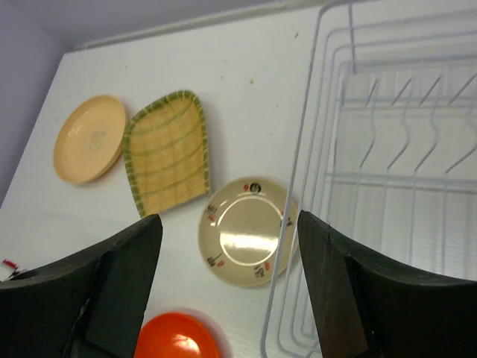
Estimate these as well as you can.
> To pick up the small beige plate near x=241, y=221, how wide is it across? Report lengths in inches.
4.7 in, roughly.
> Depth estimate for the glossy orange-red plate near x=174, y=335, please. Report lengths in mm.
I'd estimate 409 mm.
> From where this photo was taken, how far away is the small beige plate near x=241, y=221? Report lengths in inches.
16.8 in.
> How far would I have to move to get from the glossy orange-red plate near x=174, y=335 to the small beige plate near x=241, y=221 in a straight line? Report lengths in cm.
18.3 cm
